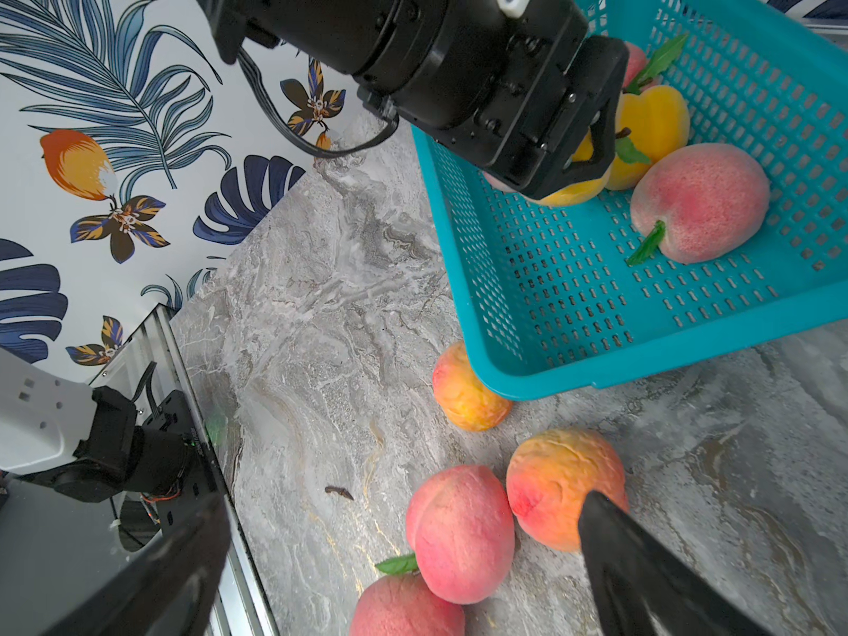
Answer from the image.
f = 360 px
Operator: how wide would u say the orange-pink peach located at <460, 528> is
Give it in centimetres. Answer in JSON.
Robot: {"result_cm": 6.5}
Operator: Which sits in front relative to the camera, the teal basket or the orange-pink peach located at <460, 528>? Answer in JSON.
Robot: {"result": "orange-pink peach"}
